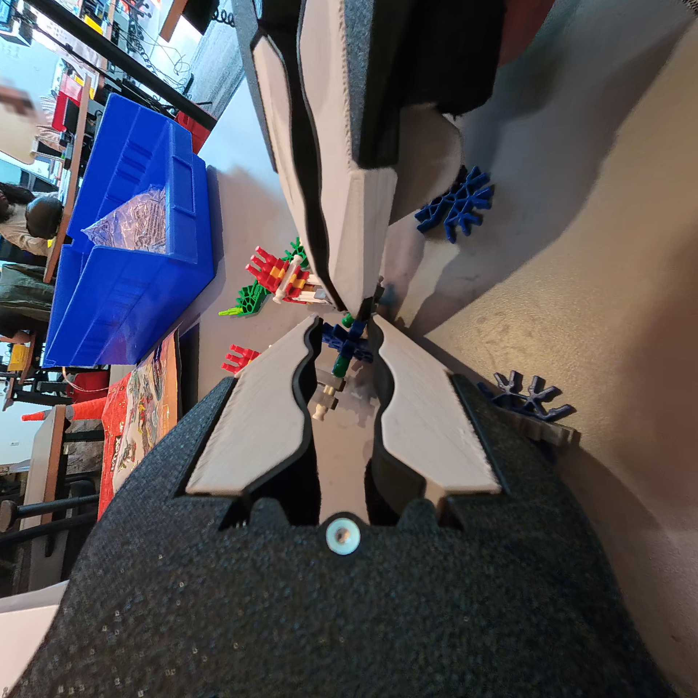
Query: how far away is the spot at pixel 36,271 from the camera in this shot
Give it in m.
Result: 2.378 m.
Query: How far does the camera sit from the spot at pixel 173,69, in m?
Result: 2.982 m.
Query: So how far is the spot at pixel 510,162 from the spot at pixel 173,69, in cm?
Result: 437.7 cm.
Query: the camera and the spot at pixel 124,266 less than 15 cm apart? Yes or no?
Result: No.
